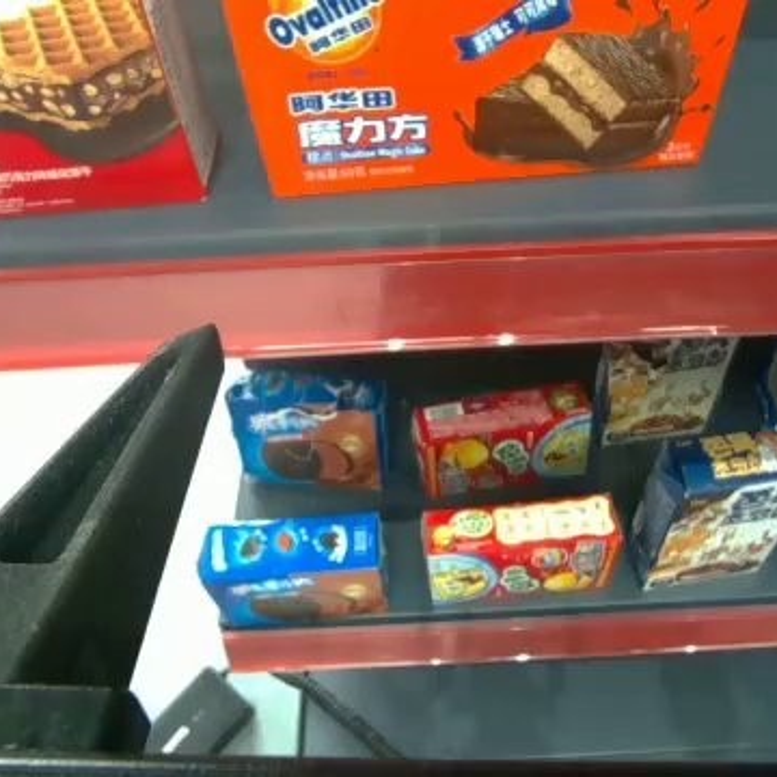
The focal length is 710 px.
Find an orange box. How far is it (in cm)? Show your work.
Pixel: (484, 87)
Edges: (249, 98), (717, 98)
Size in pixels = 717 − 249 = 468 px
Real size ≈ 16.9 cm
Distance from the camera = focal length × real size / size in pixels = 710 × 16.9 / 468 = 25.6 cm
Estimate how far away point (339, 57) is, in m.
0.235
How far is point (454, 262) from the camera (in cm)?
25.9
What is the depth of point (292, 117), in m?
0.248
